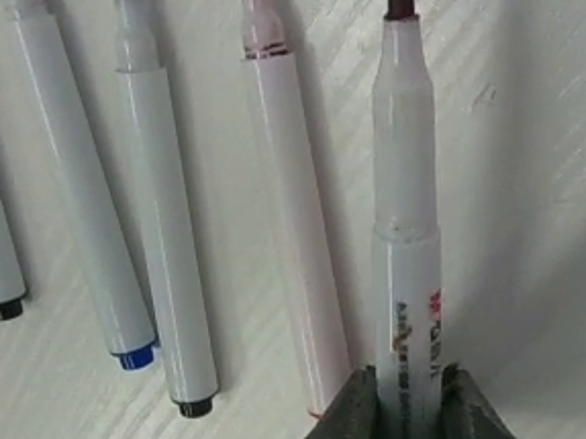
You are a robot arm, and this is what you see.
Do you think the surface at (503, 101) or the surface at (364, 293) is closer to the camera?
the surface at (503, 101)
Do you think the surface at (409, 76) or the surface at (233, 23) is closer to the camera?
the surface at (409, 76)
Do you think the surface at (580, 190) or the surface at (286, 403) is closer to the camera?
the surface at (580, 190)
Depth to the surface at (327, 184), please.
about 142 millimeters
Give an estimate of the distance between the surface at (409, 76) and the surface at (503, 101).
about 22 millimeters
